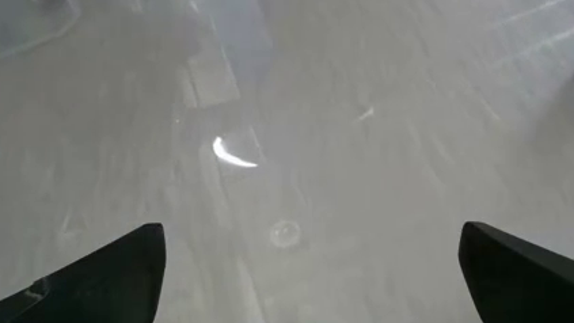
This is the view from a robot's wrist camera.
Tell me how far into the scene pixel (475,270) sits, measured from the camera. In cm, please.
10.2 cm
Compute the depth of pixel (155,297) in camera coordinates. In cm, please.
9.7 cm
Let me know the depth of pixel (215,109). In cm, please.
27.0 cm
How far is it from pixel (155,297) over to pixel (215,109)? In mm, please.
184 mm
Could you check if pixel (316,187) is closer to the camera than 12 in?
Yes
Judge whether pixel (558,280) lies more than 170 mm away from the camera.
No
